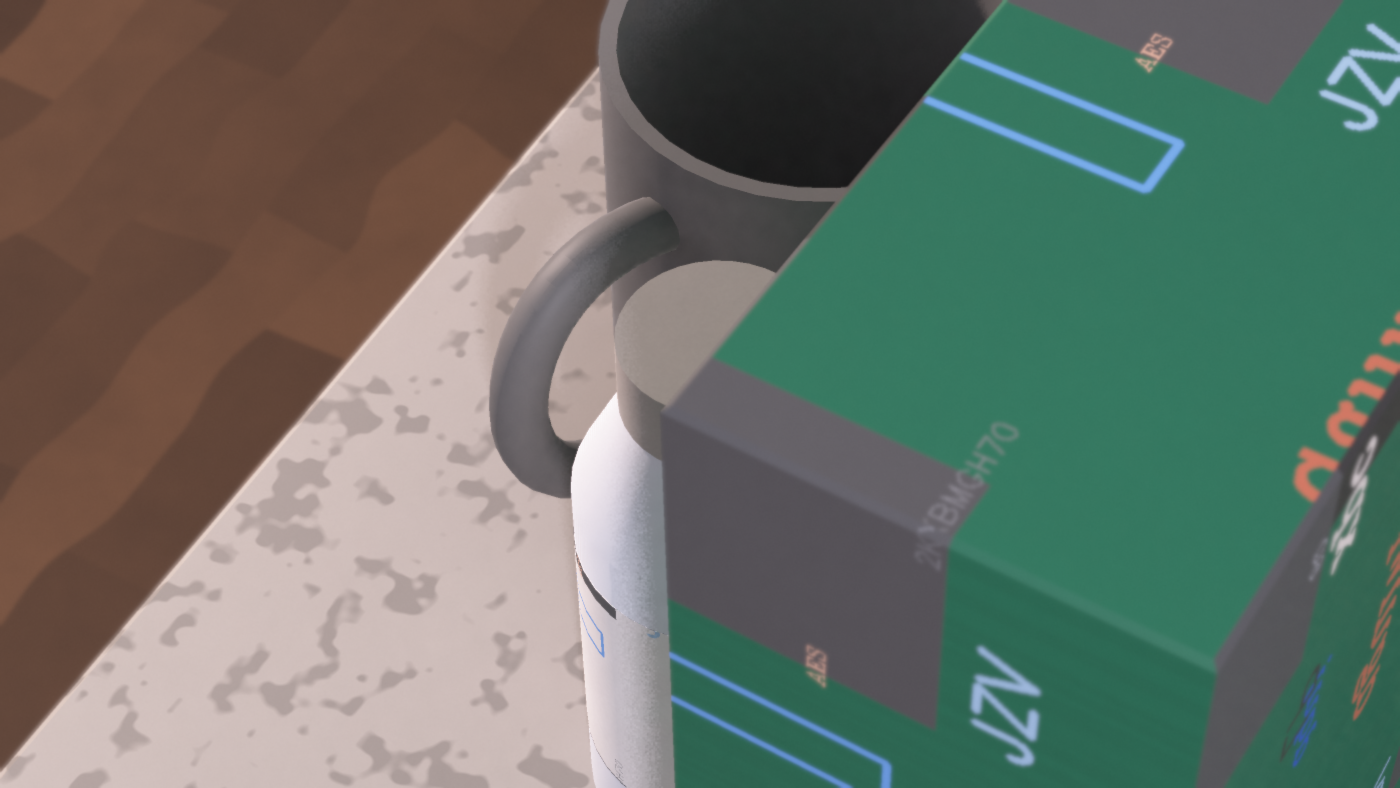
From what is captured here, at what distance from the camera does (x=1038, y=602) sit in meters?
0.282

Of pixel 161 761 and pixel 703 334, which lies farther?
pixel 161 761

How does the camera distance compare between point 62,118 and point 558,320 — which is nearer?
point 558,320

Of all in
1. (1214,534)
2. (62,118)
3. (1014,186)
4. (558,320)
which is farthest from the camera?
(62,118)

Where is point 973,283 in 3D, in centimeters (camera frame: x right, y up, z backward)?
(2.7, 1.1, -30.4)

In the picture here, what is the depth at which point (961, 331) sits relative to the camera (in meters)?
0.300

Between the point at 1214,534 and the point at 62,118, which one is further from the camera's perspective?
the point at 62,118

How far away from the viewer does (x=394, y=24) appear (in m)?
2.005

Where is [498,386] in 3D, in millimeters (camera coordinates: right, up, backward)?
(-33, 1, -502)

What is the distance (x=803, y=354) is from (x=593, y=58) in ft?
5.570

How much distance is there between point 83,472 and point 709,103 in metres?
1.257

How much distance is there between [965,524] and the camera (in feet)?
0.934

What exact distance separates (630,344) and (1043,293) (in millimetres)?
146

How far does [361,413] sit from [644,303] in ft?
0.459

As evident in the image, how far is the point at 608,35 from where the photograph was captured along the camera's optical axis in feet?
1.680

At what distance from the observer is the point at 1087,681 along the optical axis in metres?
0.286

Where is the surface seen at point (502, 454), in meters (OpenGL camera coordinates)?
(-0.033, -0.010, -0.513)

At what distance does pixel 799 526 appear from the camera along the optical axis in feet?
0.968

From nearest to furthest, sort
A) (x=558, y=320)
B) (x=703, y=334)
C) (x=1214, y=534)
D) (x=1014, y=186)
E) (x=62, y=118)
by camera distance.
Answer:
(x=1214, y=534) → (x=1014, y=186) → (x=703, y=334) → (x=558, y=320) → (x=62, y=118)

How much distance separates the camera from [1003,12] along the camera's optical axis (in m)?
0.330

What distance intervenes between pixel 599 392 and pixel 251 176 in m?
1.370

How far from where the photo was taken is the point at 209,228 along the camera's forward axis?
188.7 cm
